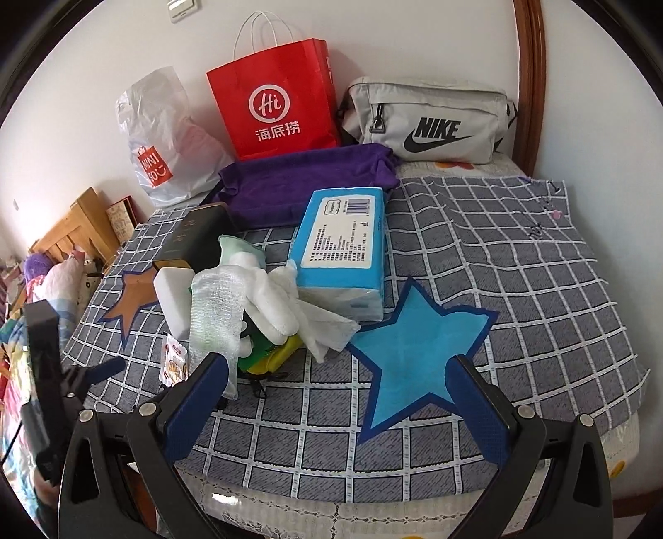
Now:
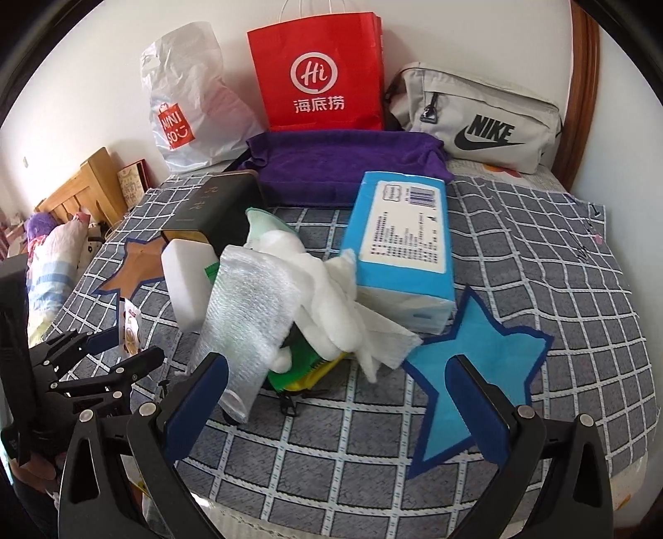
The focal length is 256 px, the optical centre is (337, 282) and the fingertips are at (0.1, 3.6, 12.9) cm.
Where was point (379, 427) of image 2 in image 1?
[332, 401]
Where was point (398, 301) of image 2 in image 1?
[334, 295]
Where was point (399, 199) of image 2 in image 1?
[338, 211]
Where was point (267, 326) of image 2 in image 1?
[230, 324]
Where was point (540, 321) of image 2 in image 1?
[481, 299]
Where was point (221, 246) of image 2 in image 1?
[200, 269]
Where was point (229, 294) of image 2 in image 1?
[203, 305]
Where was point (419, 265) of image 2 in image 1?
[348, 264]
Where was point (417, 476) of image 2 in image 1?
[366, 441]
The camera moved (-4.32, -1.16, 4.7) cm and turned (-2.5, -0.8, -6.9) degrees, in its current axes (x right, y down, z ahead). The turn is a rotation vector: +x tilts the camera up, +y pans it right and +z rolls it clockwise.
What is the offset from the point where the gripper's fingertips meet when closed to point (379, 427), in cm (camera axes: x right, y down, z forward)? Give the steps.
Same point in image 1: (332, 401)
Lens distortion: too large to triangulate
Depth by eye: about 16.0 cm
Right of the camera: about 3.0 cm
Down from the camera: about 10.3 cm
Offset = (right, down, depth) - fingertips = (3.0, 10.3, 16.0) - (0.1, 3.6, 12.9) = (2.9, 6.7, 3.1) cm
Would closing now pinch that exact spot? no
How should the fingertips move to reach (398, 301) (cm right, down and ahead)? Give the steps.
Same point in image 1: (334, 295)
Lens distortion: small
Corrected for the turn = (334, 295) rotated by (2.5, 0.8, 6.9) degrees = (337, 284)
Parallax in x = 337 - 398 = -61 px
Pixels from centre = 337 - 337 = 0 px
Depth = (focal length * move right - pixels from centre * move ahead) / parallax = (256 * (-4.32) - 0 * 4.7) / (-61) = (-1105.92 - 0) / (-61) = -1105.92 / (-61) = 18.1 cm
Right of the camera = (x - centre x) * depth / focal length = (398 - 337) * 18.1 / 256 = 4.3 cm
Down from the camera = (y - centre y) * depth / focal length = (301 - 282) * 18.1 / 256 = 1.3 cm
Offset = (right, down, depth) - fingertips = (4.3, 1.3, 18.1) - (0.1, 3.6, 12.9) = (4.2, -2.3, 5.2) cm
Would closing now pinch that exact spot? no
